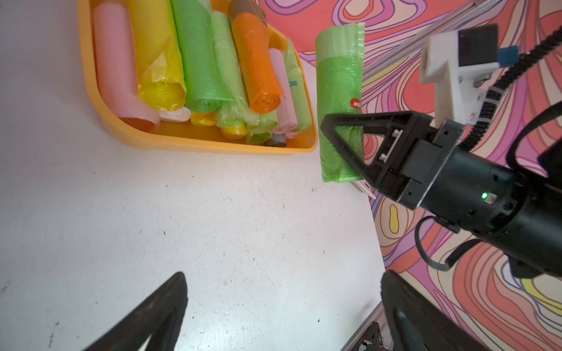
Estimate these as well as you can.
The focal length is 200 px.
Give an estimate of the distance between the spot at 104,144 and the spot at 81,253.
[A] 202 mm
[B] 374 mm
[C] 109 mm
C
I want to know how far the spot at 422,25 is from the spot at 253,269.
[A] 805 mm
[B] 256 mm
[C] 454 mm
[D] 1426 mm
A
Please compare the spot at 422,25 and the spot at 274,20 and say which is nearer to the camera.
[A] the spot at 274,20
[B] the spot at 422,25
A
From this vantage point, how far off is the spot at 253,269?
[A] 317 mm
[B] 641 mm
[C] 1298 mm
[D] 2630 mm
A
camera to the spot at 104,144 distance pls
[A] 118 mm
[B] 223 mm
[C] 421 mm
B
